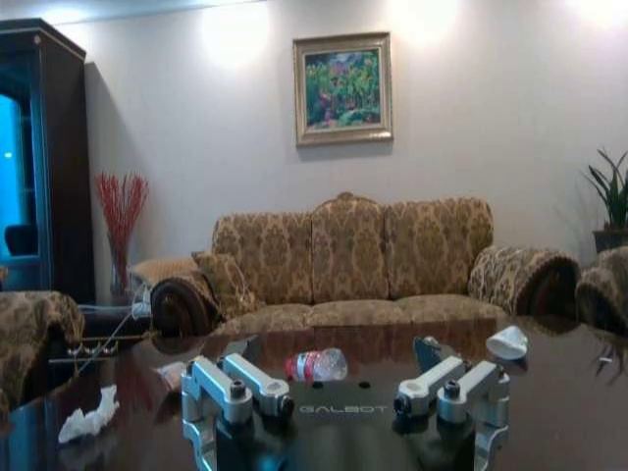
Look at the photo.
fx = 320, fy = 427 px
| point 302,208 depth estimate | 2.60 m |
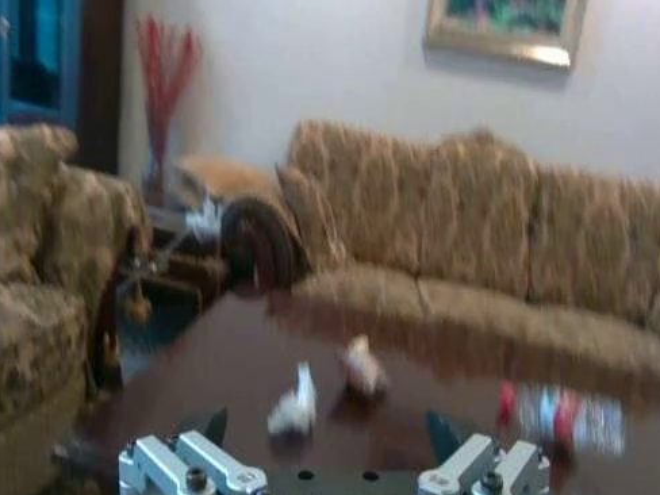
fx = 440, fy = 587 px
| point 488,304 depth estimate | 1.84 m |
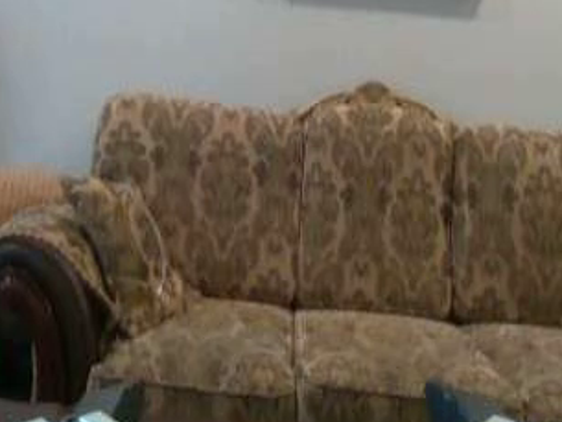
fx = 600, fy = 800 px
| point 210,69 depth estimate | 2.33 m |
